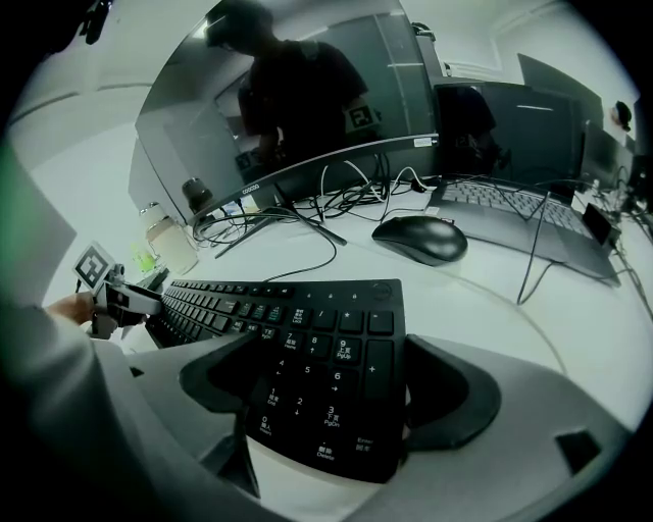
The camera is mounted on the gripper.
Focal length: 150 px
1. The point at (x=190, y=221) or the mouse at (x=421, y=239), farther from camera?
the point at (x=190, y=221)
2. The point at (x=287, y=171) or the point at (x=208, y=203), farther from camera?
the point at (x=208, y=203)
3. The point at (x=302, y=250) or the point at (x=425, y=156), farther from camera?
the point at (x=425, y=156)
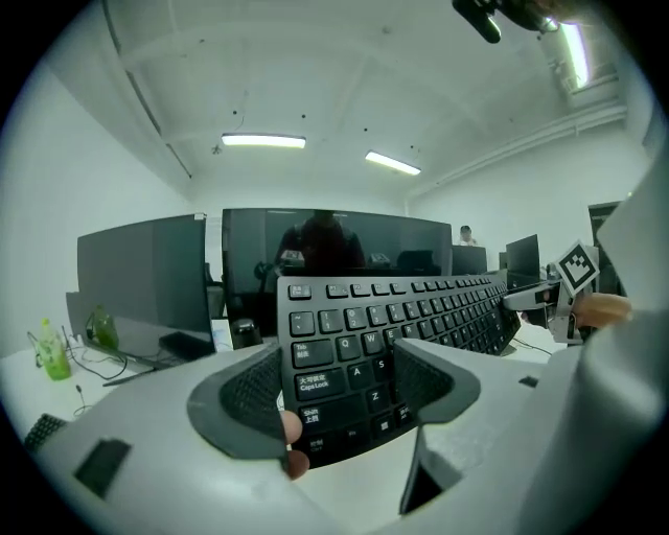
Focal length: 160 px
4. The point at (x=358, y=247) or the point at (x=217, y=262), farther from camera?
the point at (x=217, y=262)
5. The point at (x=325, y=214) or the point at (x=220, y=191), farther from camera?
the point at (x=220, y=191)
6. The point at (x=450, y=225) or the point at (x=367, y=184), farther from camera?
the point at (x=367, y=184)
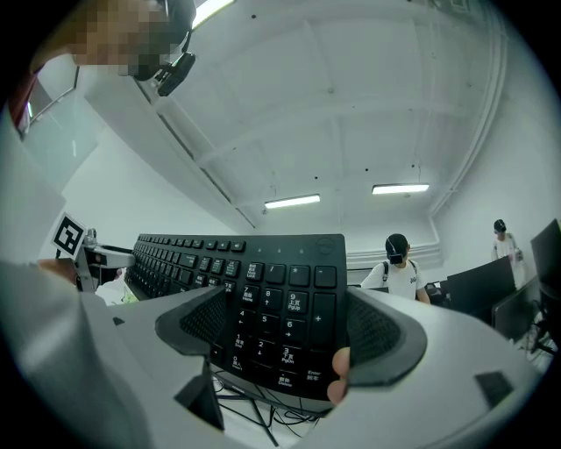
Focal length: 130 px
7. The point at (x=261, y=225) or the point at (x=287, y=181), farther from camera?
the point at (x=261, y=225)
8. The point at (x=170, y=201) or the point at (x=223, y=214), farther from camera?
the point at (x=223, y=214)
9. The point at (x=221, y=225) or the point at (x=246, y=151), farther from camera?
the point at (x=221, y=225)
